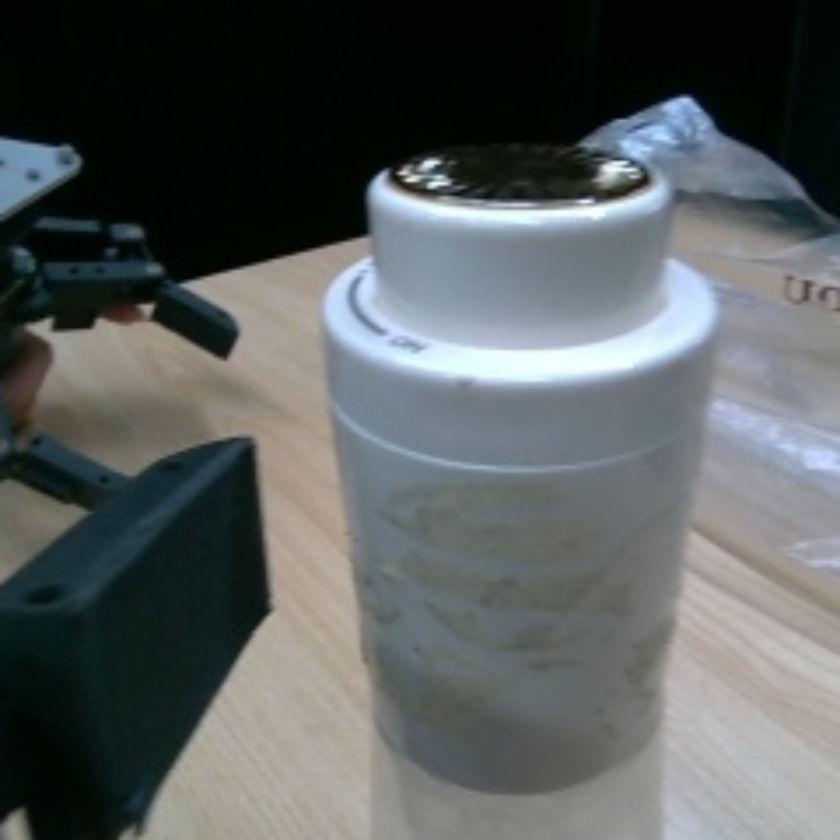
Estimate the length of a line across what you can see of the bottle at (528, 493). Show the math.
Physical size ~ 3.8 cm
Endpoints: (344, 493), (691, 493)
Apparent size = 691 - 344 = 347 px
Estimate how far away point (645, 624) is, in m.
0.091
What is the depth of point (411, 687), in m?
0.093
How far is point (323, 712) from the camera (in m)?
0.232
